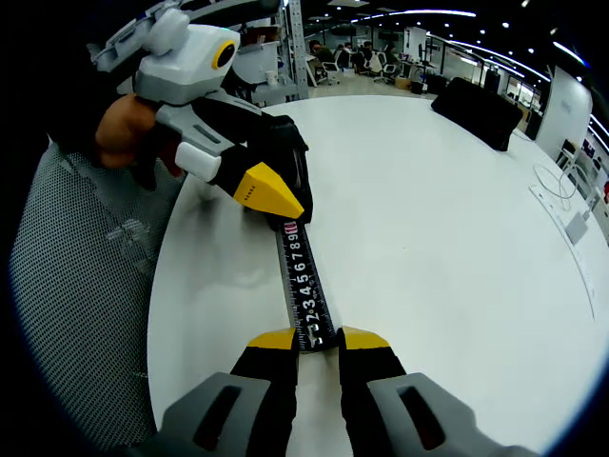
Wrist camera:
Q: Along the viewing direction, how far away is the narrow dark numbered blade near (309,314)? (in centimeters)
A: 12.1 cm
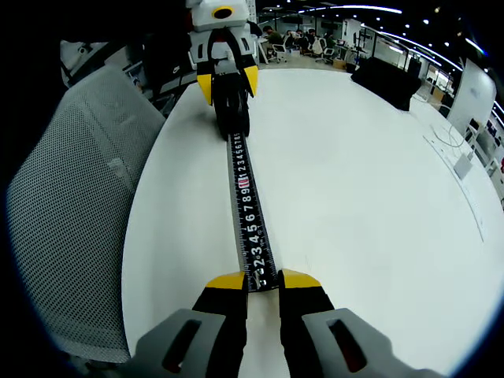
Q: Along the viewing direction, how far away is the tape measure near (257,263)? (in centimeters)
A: 12.6 cm
